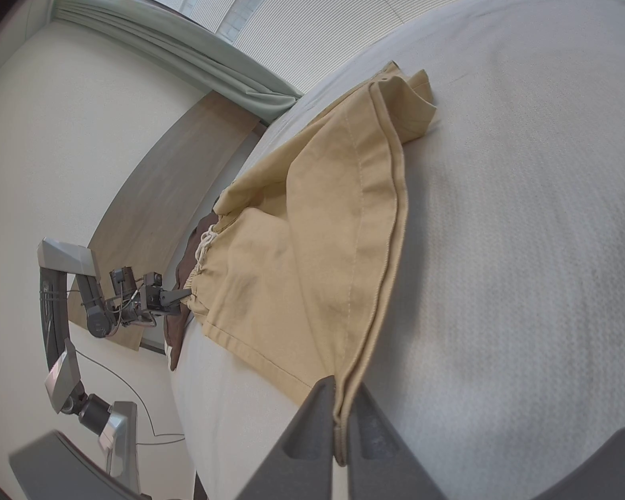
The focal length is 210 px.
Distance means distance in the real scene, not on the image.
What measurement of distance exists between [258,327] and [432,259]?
133 mm

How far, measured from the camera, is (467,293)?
0.06 meters

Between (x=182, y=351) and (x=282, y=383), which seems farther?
(x=182, y=351)

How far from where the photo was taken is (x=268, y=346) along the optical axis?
0.454ft

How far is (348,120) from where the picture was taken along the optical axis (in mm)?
103

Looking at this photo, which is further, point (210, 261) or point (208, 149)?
point (208, 149)

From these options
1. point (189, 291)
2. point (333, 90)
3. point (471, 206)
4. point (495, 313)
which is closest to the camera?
point (495, 313)

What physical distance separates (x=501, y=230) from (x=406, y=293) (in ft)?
0.16

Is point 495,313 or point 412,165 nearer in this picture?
point 495,313

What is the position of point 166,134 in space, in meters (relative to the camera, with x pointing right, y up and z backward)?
(-0.801, 0.636, -0.937)

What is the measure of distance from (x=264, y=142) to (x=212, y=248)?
0.77 meters

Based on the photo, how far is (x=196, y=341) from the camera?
12.82 inches

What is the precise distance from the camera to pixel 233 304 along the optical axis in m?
0.19

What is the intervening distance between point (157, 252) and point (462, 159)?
3.591 feet

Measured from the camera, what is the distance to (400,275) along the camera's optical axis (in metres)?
0.09

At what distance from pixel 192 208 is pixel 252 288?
3.266ft

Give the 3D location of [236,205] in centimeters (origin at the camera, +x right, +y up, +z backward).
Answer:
(-10.9, 6.4, -28.9)

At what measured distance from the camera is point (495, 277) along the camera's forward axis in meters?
0.06

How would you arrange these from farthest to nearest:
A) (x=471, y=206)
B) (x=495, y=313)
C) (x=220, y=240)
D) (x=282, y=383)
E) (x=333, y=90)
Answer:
(x=333, y=90) > (x=220, y=240) > (x=282, y=383) > (x=471, y=206) > (x=495, y=313)

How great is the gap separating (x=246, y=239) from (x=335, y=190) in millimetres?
139

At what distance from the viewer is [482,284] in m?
0.06

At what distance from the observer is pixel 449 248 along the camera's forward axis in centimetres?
7.9

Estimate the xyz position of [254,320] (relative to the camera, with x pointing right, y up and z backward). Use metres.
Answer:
(-0.049, -0.057, -0.162)
